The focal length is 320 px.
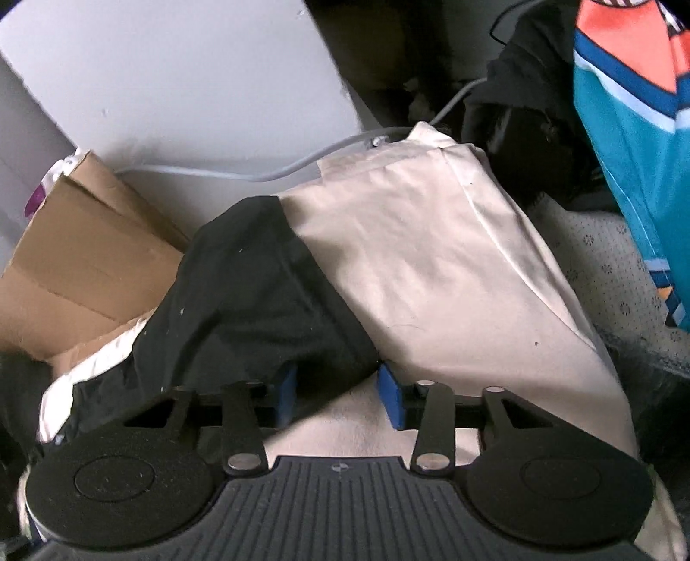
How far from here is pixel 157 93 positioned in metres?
0.191

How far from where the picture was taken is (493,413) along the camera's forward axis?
72mm

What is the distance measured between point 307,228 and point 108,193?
178 millimetres

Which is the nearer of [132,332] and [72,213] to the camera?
[72,213]

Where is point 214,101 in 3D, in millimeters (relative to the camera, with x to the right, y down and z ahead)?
(-100, -152, 211)

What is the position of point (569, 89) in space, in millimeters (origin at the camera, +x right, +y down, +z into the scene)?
(144, -126, 131)

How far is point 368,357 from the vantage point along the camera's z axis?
147 mm

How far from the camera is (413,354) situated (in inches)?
5.80

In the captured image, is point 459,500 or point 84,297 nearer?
point 459,500

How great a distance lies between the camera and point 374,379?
14.8 cm

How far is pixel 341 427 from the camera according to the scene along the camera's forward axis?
0.139m

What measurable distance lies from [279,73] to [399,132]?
12.5cm

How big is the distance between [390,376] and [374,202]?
0.134 metres

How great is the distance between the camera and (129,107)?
191 millimetres

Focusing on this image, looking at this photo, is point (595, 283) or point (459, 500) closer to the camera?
point (459, 500)

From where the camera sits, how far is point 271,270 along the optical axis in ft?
0.617

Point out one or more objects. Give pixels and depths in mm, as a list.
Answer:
- cream sheet (431, 268): 167 mm

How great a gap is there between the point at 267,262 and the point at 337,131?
142mm
